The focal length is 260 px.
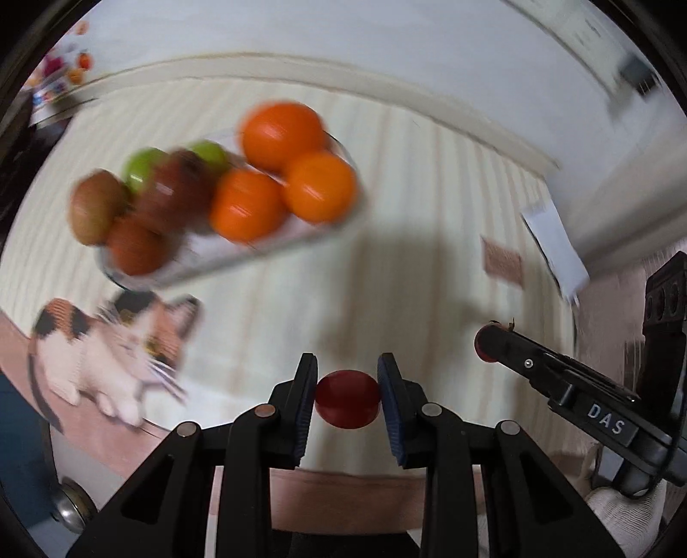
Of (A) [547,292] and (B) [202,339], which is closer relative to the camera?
(B) [202,339]

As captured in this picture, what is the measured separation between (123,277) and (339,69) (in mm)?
386

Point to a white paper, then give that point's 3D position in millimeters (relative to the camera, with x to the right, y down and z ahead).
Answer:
(554,245), at (331, -73, 316)

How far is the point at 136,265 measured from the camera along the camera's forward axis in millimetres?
169

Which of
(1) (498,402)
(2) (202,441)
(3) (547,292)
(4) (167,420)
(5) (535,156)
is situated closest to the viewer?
(2) (202,441)

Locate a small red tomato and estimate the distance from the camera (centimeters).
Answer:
(348,399), 10.5 centimeters

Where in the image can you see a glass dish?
(286,231)

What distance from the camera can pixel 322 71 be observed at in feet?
0.953

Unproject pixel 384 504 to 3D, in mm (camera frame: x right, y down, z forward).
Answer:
(38, 209, 194)

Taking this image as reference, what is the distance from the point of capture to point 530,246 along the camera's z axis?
1.043 ft

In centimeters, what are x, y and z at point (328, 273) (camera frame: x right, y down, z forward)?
(-1.6, -1.6, 24.5)

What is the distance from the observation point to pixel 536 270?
30.9 cm

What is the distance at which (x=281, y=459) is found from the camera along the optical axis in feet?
0.207

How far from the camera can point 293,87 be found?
0.312 meters

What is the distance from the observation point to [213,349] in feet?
0.679

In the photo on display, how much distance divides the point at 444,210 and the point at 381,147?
11.4 centimetres

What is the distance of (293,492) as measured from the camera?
0.185m

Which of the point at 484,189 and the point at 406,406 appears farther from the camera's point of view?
the point at 484,189

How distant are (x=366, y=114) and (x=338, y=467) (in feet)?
1.417

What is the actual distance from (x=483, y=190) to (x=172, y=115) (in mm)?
476
